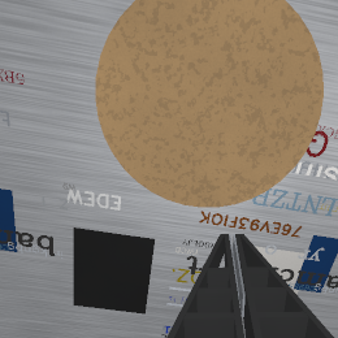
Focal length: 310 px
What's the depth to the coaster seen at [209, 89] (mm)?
about 130 mm
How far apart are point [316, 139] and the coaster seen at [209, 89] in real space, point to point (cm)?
about 5.4 cm
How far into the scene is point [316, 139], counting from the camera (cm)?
about 13.7 cm
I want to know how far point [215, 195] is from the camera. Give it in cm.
about 14.6 cm
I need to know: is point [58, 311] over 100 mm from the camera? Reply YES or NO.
YES
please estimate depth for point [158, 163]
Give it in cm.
about 14.3 cm
